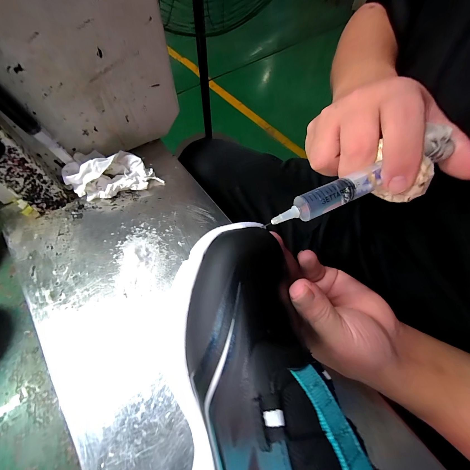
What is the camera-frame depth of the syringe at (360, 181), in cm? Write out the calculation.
Edge pixels: (265, 225), (452, 140)
True span across the line of sight: about 12.8 cm
Apparent span = sqrt((452 - 265)^2 + (225 - 140)^2) = 205 px
Focal length: about 220 px
Depth = focal length * true span / apparent span = 220 * 12.8 / 205 = 13.7 cm
